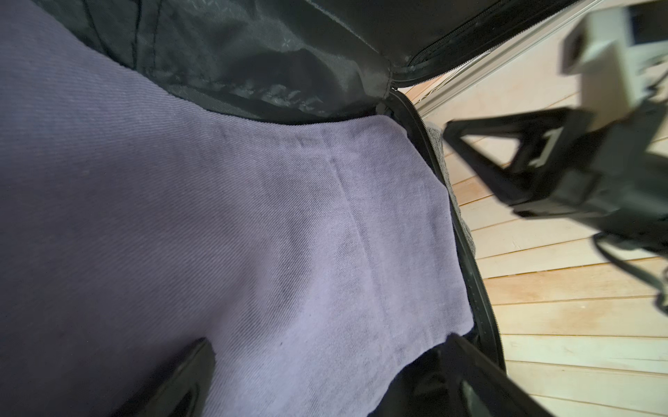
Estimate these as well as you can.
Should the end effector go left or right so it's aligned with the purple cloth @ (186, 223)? Left.
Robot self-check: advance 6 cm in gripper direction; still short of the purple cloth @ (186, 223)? No.
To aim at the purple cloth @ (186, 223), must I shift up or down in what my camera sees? Up.
